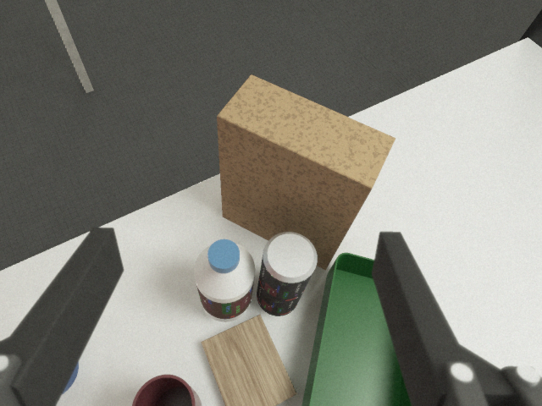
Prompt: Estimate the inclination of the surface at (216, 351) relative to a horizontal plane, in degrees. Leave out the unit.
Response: 0

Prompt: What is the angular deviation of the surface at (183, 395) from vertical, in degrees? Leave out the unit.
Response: 90

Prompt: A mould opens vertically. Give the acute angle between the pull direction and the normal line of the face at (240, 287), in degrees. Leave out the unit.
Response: 56

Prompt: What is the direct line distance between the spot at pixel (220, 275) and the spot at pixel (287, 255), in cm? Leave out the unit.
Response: 7

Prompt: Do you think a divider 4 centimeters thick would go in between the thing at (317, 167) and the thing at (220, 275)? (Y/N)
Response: Y

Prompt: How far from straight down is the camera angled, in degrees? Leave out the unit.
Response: 30

